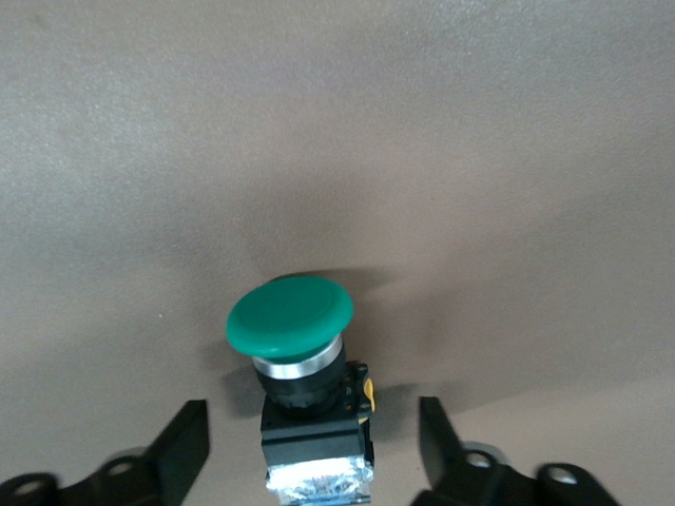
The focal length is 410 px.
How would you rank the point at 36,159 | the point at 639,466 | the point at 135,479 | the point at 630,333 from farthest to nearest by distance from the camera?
the point at 639,466 > the point at 630,333 > the point at 36,159 > the point at 135,479

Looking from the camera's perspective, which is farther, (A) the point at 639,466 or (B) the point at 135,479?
(A) the point at 639,466

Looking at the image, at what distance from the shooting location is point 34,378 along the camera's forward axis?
15.3 cm

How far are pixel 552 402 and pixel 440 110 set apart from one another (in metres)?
0.121

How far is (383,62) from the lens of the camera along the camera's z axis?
0.116m

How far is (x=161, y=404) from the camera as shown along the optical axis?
6.22 inches

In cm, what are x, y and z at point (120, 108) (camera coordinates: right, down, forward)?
(-6.5, -4.4, 11.9)

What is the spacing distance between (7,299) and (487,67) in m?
0.174

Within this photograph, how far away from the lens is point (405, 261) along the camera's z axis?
138mm

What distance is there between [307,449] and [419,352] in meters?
0.052

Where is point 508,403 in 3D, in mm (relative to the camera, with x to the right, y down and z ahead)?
(66, 57, 160)

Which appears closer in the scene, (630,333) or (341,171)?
(341,171)

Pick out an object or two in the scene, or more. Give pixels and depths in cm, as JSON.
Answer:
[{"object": "green-capped button", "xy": [290, 317], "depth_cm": 12.1}]

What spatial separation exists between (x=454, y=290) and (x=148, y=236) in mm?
104

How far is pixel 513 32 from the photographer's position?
0.371 feet

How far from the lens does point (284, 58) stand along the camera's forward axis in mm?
115

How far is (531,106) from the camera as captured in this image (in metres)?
0.120

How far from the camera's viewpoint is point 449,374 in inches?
6.09
